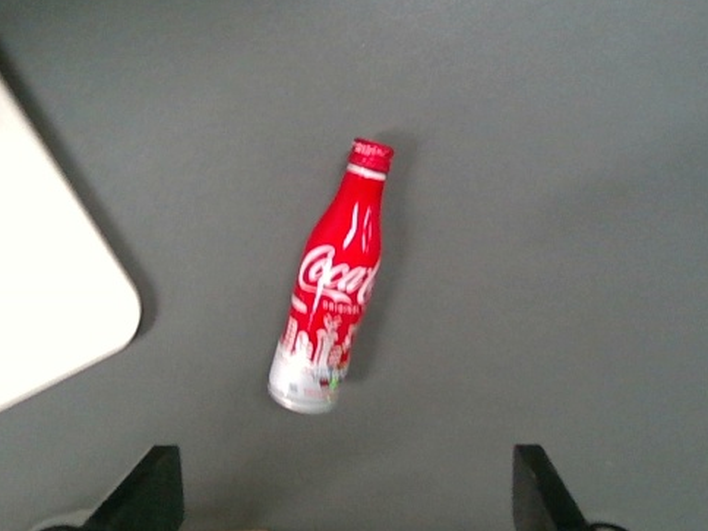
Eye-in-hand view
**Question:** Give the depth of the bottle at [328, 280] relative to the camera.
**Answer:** ~36 centimetres

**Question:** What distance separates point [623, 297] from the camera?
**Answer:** ~42 centimetres

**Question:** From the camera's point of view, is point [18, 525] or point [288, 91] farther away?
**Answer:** Point [18, 525]

